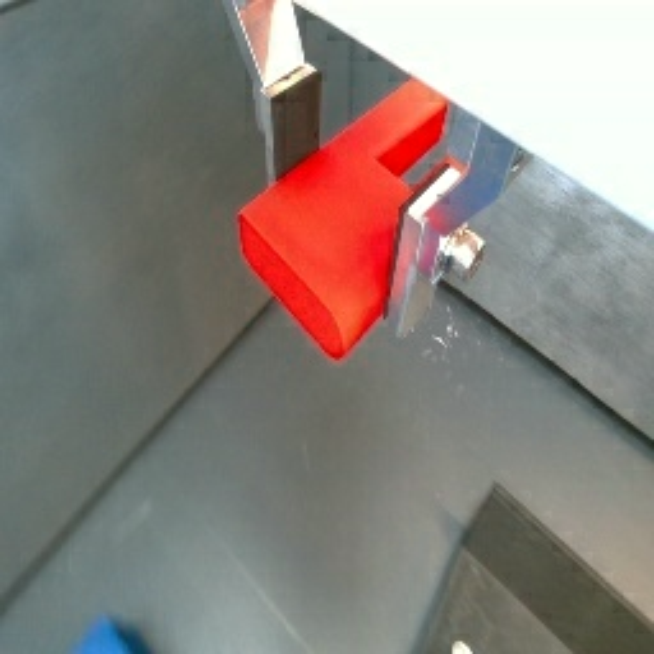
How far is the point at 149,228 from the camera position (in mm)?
282

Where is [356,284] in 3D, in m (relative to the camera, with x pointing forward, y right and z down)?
(0.132, 0.012, -0.011)

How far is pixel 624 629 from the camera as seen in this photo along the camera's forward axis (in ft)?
0.76

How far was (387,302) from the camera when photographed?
0.14 meters

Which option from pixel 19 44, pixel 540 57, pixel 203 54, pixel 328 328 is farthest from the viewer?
pixel 203 54

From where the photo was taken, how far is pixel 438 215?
107 millimetres

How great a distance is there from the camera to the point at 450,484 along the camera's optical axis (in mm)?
295

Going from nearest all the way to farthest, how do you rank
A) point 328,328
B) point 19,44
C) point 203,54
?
point 328,328, point 19,44, point 203,54

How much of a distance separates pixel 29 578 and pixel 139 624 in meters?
0.07

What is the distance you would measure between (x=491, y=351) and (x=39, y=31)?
368 millimetres

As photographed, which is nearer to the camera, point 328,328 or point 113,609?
point 328,328

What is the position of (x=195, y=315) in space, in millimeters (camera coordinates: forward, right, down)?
(306, -95, -8)

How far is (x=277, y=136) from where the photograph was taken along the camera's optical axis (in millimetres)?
144

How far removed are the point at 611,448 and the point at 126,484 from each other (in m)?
0.37

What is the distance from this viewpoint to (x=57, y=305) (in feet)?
0.82

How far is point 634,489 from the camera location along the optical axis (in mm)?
302

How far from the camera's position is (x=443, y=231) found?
0.11 metres

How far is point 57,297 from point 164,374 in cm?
7.8

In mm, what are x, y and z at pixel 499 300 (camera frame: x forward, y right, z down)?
(349, 158, -20)

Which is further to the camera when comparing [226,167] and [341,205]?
[226,167]

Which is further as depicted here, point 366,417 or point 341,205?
point 366,417

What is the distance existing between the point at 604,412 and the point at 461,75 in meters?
0.34

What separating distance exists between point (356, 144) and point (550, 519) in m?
0.26
